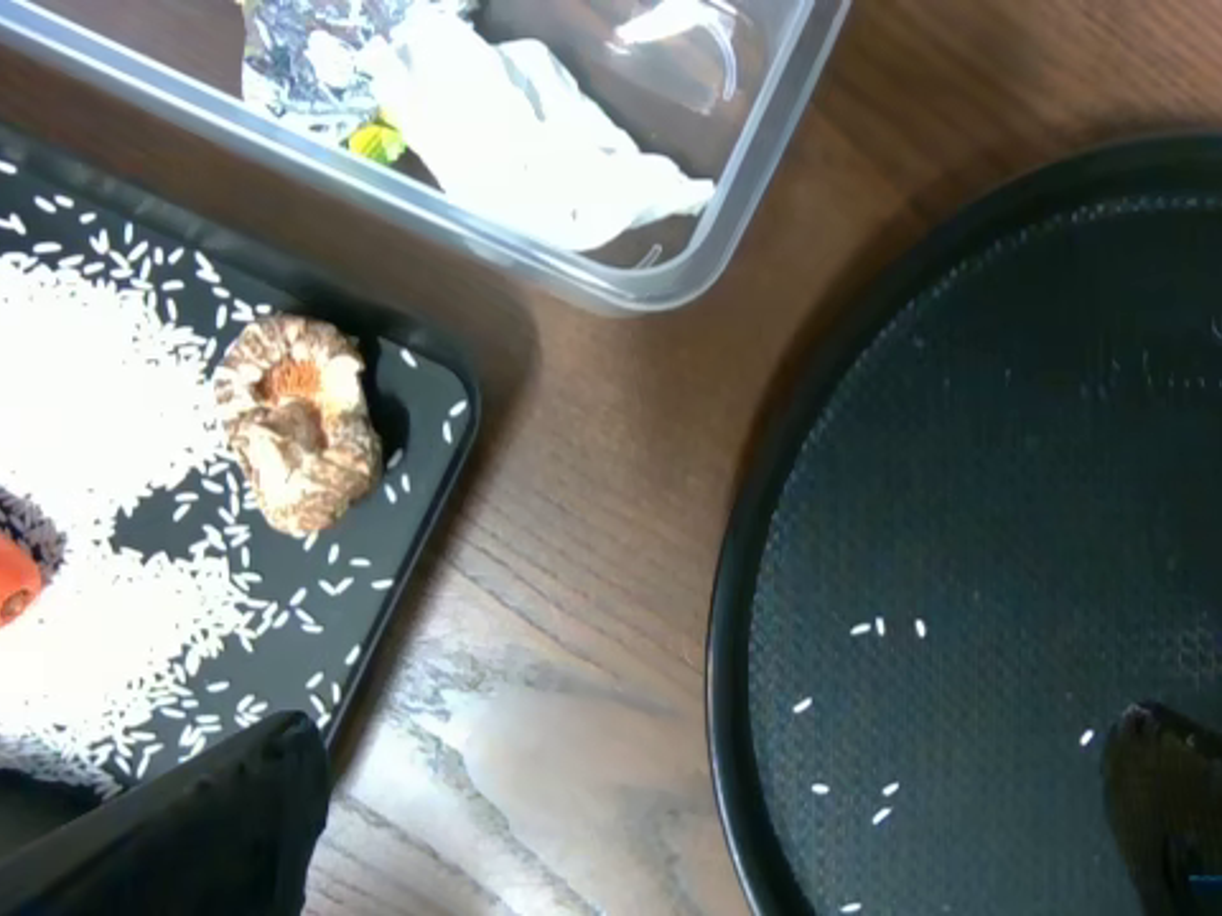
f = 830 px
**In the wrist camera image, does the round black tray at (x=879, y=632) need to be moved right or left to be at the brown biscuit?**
left

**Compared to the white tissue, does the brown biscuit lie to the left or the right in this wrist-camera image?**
left

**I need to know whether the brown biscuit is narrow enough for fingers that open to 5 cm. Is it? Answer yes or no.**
yes

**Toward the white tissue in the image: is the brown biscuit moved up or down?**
up

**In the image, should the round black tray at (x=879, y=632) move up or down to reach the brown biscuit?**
up

